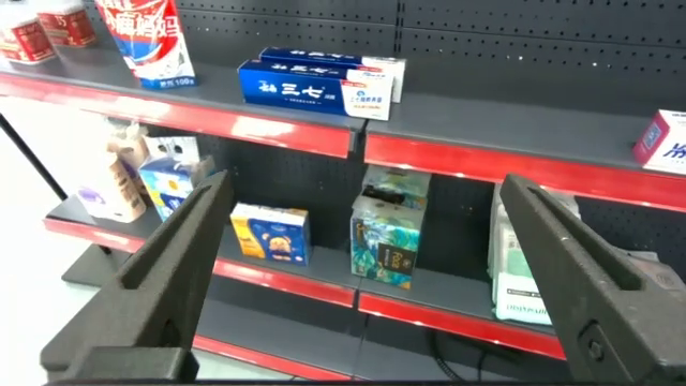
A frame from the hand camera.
* **line length pixel (179, 182) to pixel (359, 250) (inches):** 16.1
* **line length pixel (150, 59) to pixel (602, 162) (inches):** 25.9
* **line length pixel (582, 153) to pixel (250, 180) (inches):** 31.9
* **pixel (179, 182) camera range (inches):** 29.4
* **deeper of pixel (362, 41) and pixel (250, 180):** pixel (250, 180)
* **pixel (359, 250) distance from lens (inches):** 28.4
* **camera proximity pixel (150, 59) vs pixel (602, 162):** pixel (602, 162)
* **camera-to-pixel (582, 153) distance (inches):** 17.7
